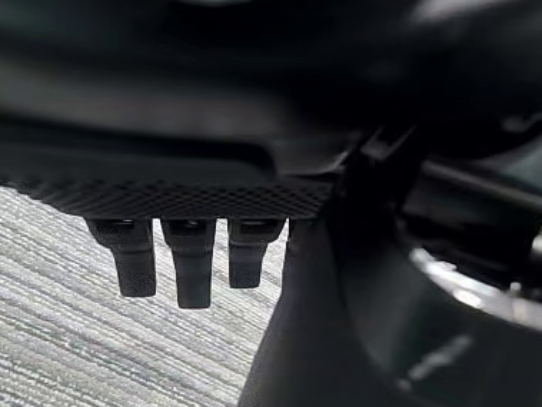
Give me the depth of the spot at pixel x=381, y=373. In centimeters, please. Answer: Approximately 5.6 centimeters.
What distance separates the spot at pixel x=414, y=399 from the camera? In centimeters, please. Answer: Approximately 5.5 centimeters.
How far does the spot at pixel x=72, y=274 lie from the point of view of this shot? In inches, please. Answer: Approximately 10.2 inches.
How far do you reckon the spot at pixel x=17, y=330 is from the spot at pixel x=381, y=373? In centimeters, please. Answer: Approximately 23.4 centimeters.
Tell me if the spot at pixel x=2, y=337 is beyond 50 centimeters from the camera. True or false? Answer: False.
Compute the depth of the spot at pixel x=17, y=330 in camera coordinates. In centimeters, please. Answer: Approximately 22.4 centimeters.
